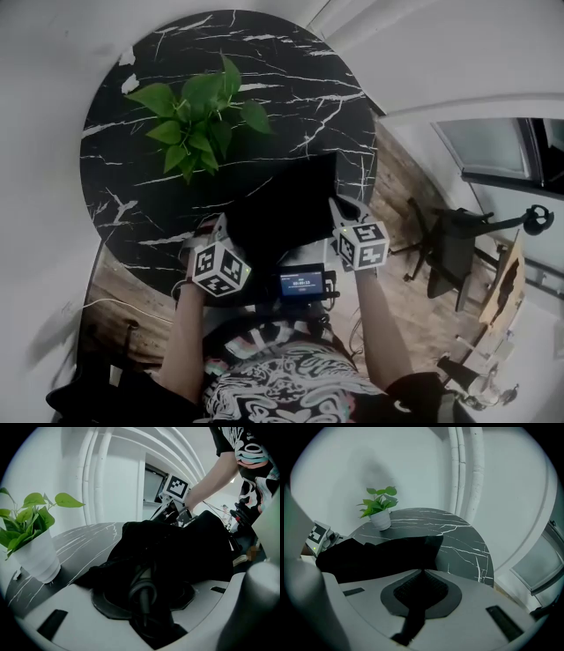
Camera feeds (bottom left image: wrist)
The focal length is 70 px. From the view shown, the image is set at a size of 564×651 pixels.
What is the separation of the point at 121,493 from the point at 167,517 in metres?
0.827

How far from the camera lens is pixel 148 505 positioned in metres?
1.444

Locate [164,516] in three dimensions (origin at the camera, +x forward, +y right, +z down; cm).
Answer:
(20.3, 7.5, -7.2)

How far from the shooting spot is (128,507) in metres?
0.906

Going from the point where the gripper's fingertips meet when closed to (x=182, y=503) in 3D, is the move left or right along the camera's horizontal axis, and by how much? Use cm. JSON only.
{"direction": "right", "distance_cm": 10.9}

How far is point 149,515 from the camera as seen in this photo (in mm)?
1582

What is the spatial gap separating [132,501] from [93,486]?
0.559 metres

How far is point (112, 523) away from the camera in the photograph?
1.456ft

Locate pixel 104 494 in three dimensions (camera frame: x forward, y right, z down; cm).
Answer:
(62.4, -42.5, -51.2)

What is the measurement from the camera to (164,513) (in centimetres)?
19.8

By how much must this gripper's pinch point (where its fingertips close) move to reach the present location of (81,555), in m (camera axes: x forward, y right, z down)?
(0.039, -0.180, -0.003)

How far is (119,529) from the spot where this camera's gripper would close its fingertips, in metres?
0.280

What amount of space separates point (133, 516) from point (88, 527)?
2.456ft

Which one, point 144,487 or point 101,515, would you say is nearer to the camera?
point 101,515

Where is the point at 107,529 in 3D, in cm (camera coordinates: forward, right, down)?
(33.3, -18.5, -4.8)

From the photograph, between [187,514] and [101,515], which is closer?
[187,514]

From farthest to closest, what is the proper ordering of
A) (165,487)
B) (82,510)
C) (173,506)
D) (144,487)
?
(144,487) → (82,510) → (173,506) → (165,487)

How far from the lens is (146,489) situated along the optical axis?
1.361m

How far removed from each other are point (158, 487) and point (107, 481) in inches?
55.11

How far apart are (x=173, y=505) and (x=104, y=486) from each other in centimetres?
83.6

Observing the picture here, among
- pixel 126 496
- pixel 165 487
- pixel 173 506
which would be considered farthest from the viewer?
pixel 126 496

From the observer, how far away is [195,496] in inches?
6.11

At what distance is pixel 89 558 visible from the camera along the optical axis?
5.75 inches

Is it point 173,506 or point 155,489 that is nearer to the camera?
point 173,506

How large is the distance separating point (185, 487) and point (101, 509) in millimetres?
684

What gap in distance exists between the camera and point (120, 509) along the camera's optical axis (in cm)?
82.7
